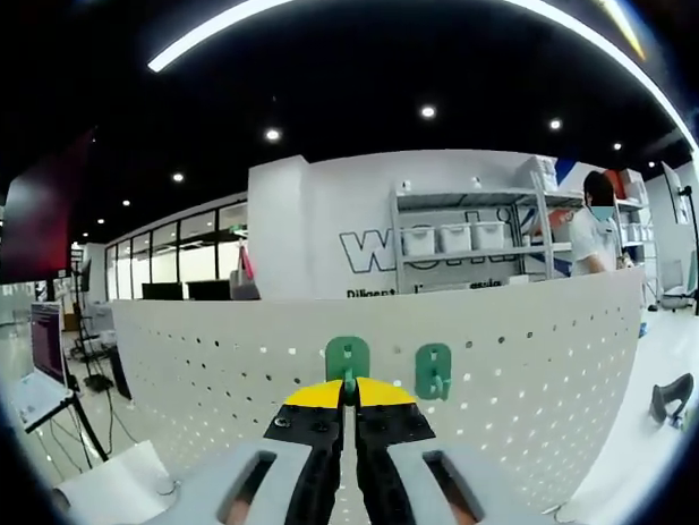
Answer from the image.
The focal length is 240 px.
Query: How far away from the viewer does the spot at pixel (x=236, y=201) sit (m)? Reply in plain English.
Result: It's about 3.48 meters away.
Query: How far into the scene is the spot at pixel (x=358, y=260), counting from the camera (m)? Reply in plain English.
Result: The depth is 2.63 meters.
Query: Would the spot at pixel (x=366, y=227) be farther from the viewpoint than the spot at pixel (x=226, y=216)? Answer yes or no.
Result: no
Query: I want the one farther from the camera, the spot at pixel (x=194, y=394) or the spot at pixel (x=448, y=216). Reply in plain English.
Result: It's the spot at pixel (x=448, y=216).
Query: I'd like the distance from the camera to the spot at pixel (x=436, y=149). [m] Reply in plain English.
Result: Its depth is about 2.59 meters.
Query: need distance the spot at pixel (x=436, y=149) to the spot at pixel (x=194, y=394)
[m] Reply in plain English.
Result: Just about 3.11 meters.
